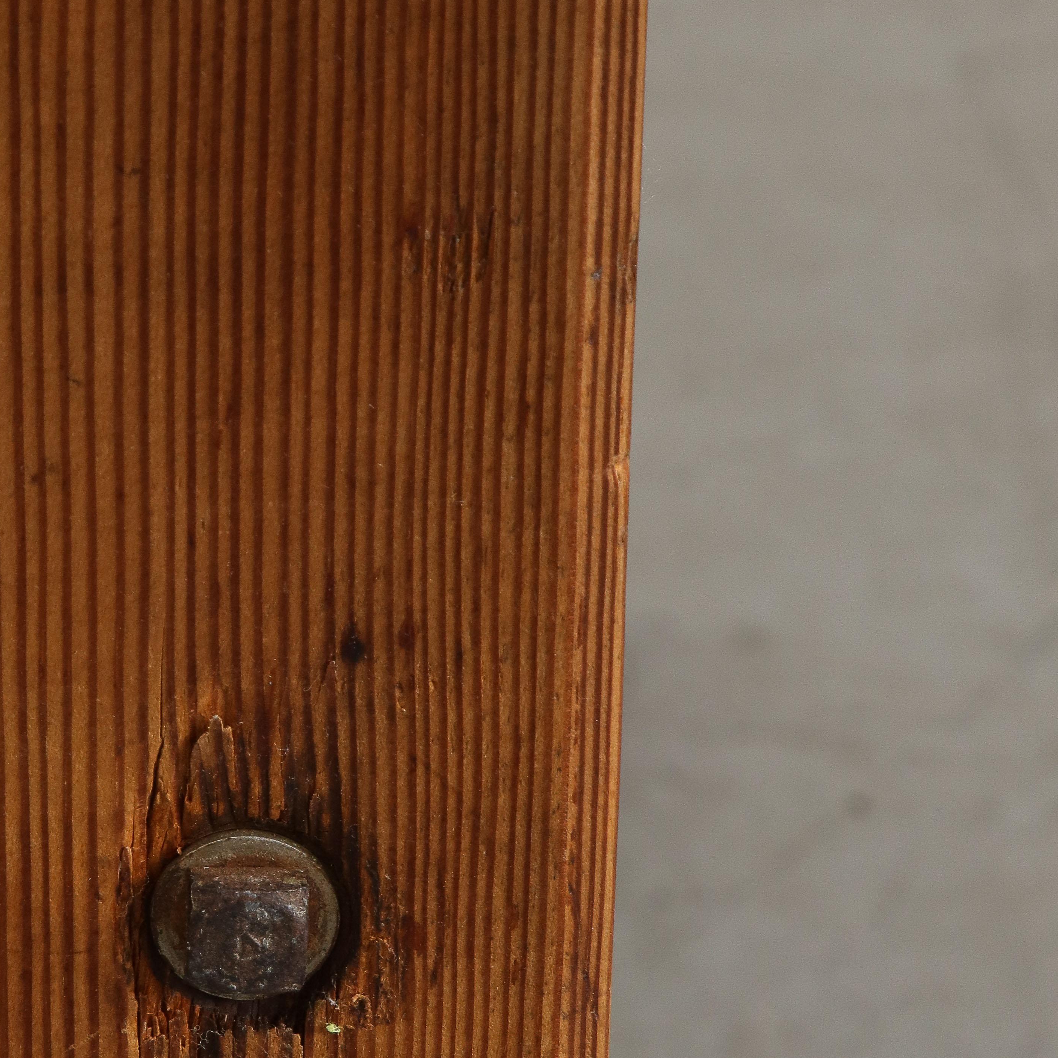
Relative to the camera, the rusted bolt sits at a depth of 36 centimeters.
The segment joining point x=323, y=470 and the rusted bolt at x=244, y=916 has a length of 5 centimeters.
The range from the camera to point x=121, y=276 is 35 centimeters.
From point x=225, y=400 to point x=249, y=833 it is 5 centimeters.
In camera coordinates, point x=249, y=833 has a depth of 36 centimeters.
